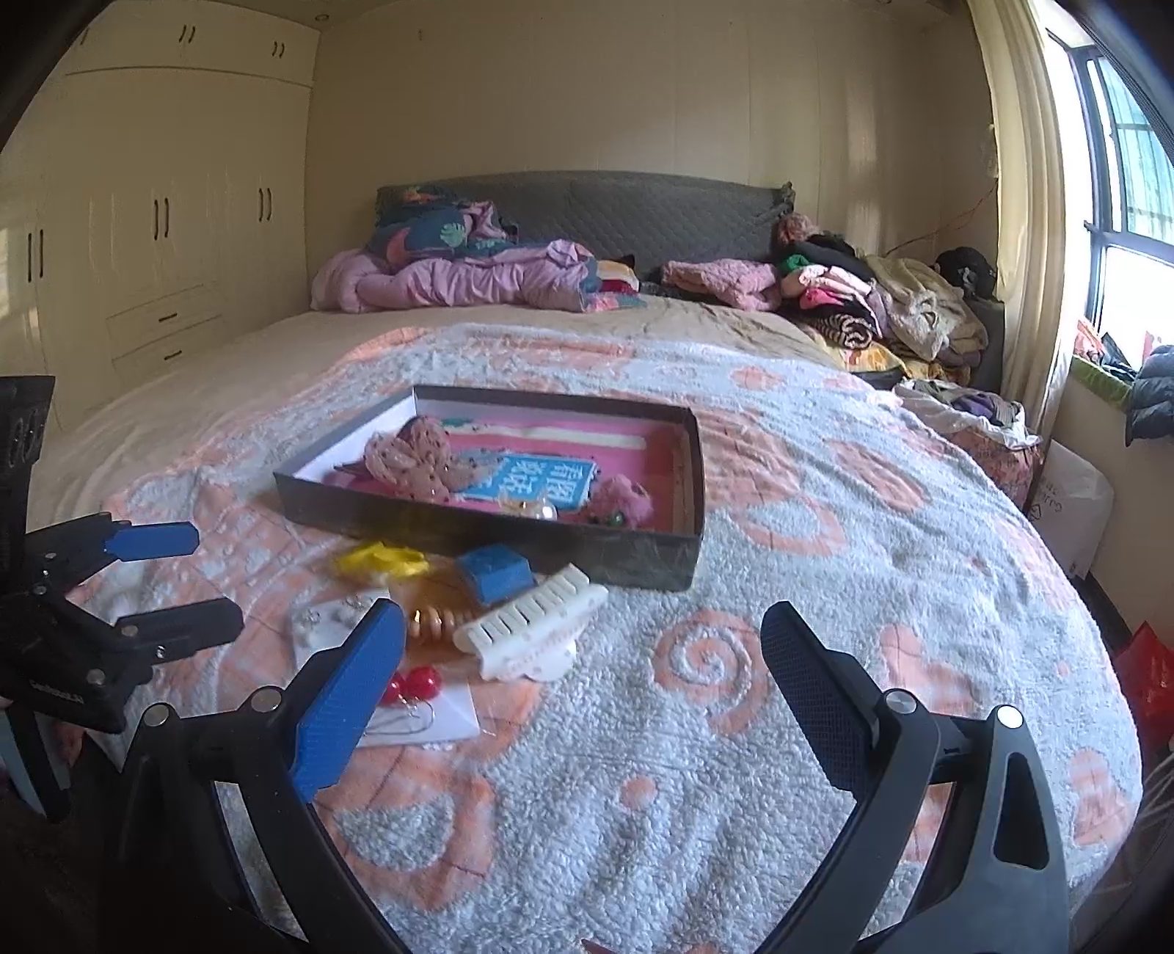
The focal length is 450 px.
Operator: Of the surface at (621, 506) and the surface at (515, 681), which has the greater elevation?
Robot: the surface at (621, 506)
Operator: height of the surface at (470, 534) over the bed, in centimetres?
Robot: roughly 2.7 centimeters
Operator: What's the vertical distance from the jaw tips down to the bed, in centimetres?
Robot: roughly 8.9 centimeters
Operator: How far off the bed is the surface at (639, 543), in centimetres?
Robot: roughly 3.6 centimeters
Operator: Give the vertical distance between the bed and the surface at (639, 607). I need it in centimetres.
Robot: roughly 0.0 centimeters
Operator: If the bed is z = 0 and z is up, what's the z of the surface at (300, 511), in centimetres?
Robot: roughly 2.0 centimeters
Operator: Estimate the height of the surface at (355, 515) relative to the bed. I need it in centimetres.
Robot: roughly 2.5 centimeters
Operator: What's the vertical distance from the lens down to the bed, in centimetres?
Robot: roughly 18.6 centimeters
